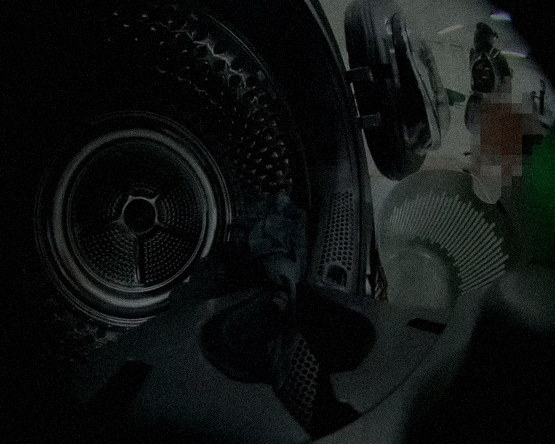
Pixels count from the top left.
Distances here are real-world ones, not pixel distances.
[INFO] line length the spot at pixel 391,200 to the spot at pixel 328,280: 216 millimeters
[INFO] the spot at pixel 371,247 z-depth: 162 millimeters
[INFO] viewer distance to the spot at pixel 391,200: 216 millimeters
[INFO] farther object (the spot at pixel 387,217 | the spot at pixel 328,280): the spot at pixel 387,217
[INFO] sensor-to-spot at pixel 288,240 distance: 244 millimeters
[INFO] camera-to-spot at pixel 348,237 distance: 166 millimeters
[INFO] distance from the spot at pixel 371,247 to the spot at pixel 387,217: 128 millimeters
